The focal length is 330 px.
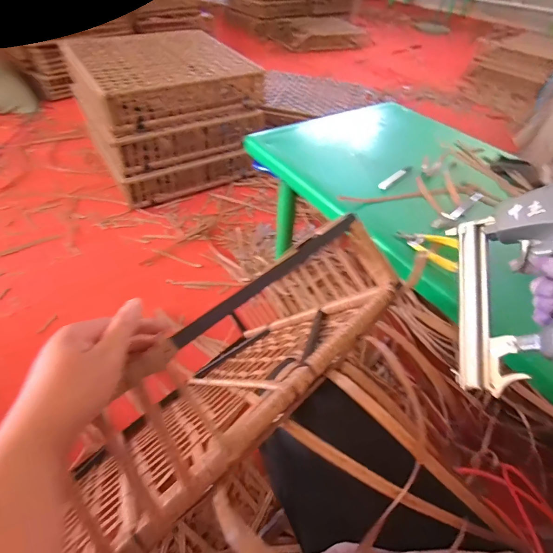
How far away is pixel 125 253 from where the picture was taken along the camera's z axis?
1.348m

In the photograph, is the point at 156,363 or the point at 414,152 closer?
the point at 156,363

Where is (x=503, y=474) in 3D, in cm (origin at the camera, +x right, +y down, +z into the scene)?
(48.4, 42.2, 70.2)

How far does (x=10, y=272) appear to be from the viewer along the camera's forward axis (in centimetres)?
126.2

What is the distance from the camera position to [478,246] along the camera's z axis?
42.1cm

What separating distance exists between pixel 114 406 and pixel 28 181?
1.360 meters

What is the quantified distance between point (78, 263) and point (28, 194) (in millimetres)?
552

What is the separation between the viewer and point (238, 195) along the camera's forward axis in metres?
1.642

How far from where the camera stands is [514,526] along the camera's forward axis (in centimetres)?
71.5

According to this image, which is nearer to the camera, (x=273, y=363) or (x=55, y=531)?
(x=55, y=531)

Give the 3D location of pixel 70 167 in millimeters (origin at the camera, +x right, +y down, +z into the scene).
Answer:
(-1069, -563, 1704)

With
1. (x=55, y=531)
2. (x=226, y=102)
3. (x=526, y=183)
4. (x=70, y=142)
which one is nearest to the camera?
(x=55, y=531)

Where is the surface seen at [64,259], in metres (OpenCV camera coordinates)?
(-0.852, -0.068, 1.323)

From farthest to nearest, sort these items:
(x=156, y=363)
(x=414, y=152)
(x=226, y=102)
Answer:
1. (x=226, y=102)
2. (x=414, y=152)
3. (x=156, y=363)

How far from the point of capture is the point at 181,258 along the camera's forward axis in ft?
4.302

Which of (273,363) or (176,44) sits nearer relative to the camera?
(273,363)

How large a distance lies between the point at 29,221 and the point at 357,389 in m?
1.618

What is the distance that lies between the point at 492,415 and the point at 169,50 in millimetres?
1798

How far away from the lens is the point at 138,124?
1.225m

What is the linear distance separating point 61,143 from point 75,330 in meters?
2.095

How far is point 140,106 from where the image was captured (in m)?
1.199

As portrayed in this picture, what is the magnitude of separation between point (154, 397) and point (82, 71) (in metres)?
1.133

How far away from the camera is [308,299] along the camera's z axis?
3.443ft
